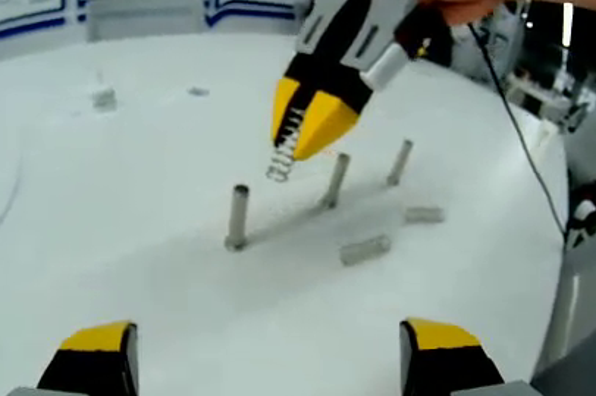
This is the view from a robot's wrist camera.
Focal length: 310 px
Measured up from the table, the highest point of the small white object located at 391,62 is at 172 mm.
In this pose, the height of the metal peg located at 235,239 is 58 mm.
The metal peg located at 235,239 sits 243 mm from the camera.
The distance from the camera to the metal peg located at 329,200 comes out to 309 mm.
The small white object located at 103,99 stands 37 mm high.
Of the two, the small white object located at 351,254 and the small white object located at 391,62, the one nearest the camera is the small white object located at 391,62.
